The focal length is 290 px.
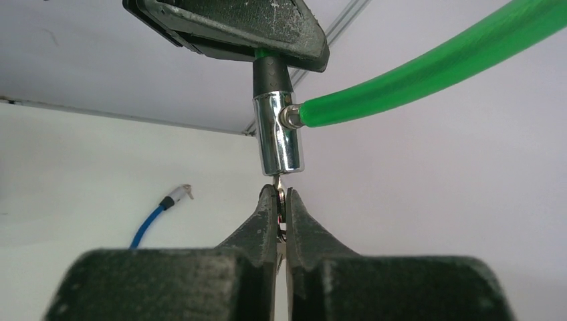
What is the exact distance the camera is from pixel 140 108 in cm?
74.3

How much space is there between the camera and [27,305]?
14.39 inches

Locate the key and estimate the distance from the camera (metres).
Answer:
(279, 182), 0.141 metres

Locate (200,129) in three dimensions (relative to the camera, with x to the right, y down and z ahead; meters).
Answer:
(-0.270, -0.098, 0.909)

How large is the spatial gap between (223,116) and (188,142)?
0.637 ft

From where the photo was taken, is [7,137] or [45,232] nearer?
[45,232]

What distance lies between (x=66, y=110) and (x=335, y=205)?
28.09 inches

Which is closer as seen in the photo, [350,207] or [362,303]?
[362,303]

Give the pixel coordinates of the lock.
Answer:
[279,137]

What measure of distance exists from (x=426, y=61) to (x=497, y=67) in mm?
683

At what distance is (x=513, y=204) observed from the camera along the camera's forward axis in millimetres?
585

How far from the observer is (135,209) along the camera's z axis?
1.790 feet

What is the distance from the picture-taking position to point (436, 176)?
0.68 meters

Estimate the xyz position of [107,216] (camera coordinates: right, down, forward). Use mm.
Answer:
(-313, 98, 502)

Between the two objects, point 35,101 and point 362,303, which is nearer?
point 362,303

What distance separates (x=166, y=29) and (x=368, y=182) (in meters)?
0.71

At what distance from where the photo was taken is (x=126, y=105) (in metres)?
0.72

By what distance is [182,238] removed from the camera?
0.57 meters

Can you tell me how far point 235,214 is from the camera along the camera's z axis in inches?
27.73
